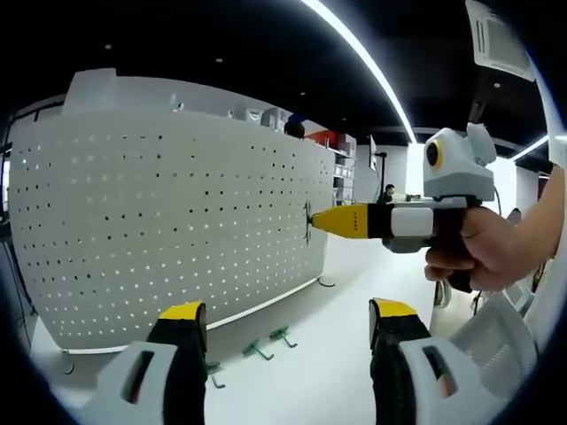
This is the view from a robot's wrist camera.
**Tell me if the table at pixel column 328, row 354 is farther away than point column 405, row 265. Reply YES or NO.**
NO.

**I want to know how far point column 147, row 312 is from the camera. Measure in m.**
Approximately 0.208 metres.

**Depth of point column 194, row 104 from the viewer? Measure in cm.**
Approximately 218.2 centimetres.

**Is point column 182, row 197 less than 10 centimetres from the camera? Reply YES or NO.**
NO.

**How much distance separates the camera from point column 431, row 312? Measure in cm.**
Approximately 32.5 centimetres.

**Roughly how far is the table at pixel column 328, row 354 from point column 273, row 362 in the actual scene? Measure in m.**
Approximately 0.097 metres.

